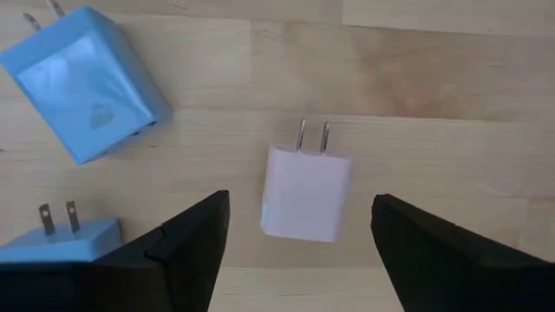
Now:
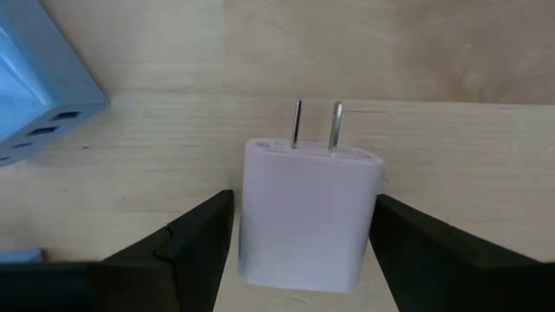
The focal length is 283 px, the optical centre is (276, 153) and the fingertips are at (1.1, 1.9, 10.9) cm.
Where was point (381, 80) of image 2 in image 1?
[350, 102]
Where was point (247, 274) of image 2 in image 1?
[268, 225]
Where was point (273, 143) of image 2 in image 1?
[286, 146]
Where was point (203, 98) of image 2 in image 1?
[235, 112]
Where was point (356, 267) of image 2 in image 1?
[337, 226]
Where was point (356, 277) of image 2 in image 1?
[337, 231]
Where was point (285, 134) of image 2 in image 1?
[292, 140]
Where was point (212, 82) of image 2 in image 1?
[242, 102]
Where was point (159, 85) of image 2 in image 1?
[207, 103]
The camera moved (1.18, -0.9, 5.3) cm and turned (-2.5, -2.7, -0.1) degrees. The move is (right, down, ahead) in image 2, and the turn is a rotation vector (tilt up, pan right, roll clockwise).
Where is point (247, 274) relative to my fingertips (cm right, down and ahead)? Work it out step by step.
Same point in image 1: (268, 225)
Lens distortion: small
With the camera's turn undone = (268, 225) rotated by (2.5, 2.7, 0.1) degrees = (281, 212)
Disparity in y = 212 − 274 = -62 px
Pixels from centre = 212 − 153 = 59 px
Depth = (focal length × move down − pixels from centre × move ahead) ÷ disparity = (283 × (-0.9) − 59 × 5.3) ÷ (-62) = (-254.7 − 312.7) ÷ (-62) = -567.4 ÷ (-62) = 9.2 cm
Right of the camera = (x − centre x) × depth ÷ focal length = (247 − 276) × 9.2 ÷ 283 = -0.9 cm
Down from the camera = (y − centre y) × depth ÷ focal length = (274 − 153) × 9.2 ÷ 283 = 3.9 cm
From the fingertips = (right, down, depth) − fingertips = (-0.9, 3.9, 9.2) − (1.1, 1.9, 10.9) = (-2.0, 2.0, -1.7) cm
Is that point where the fingertips would close? maybe
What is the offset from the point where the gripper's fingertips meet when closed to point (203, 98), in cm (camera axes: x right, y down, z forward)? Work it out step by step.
Same point in image 1: (235, 112)
Lens distortion: small
With the camera's turn undone = (235, 112) rotated by (2.5, 2.7, 0.1) degrees = (248, 100)
Disparity in x = 248 − 203 = 45 px
Pixels from centre = 248 − 276 = -28 px
Depth = (focal length × move right − pixels from centre × move ahead) ÷ disparity = (283 × 1.18 − (-28) × 5.3) ÷ 45 = (333.94 − (-148.4)) ÷ 45 = 482.34 ÷ 45 = 10.7 cm
Right of the camera = (x − centre x) × depth ÷ focal length = (203 − 276) × 10.7 ÷ 283 = -2.8 cm
Down from the camera = (y − centre y) × depth ÷ focal length = (98 − 153) × 10.7 ÷ 283 = -2.1 cm
From the fingertips = (right, down, depth) − fingertips = (-2.8, -2.1, 10.7) − (1.1, 1.9, 10.9) = (-3.9, -4.0, -0.2) cm
Is that point where the fingertips would close? no
